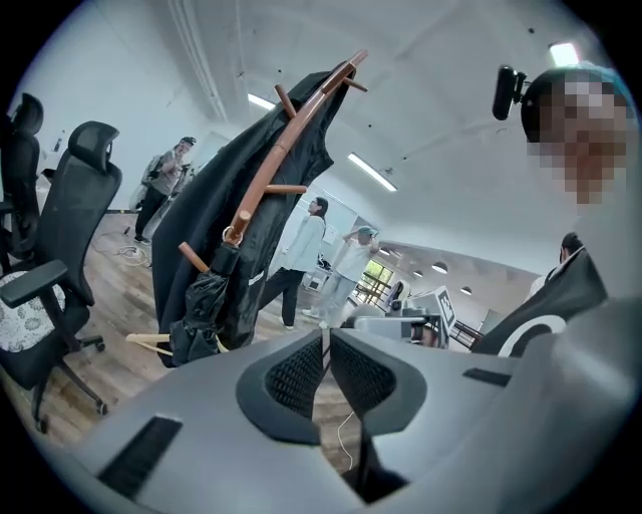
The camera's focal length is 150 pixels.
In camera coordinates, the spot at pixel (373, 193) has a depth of 4.3 m.
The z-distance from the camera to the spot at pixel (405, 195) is 3.9 m.
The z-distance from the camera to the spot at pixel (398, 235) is 4.2 m.
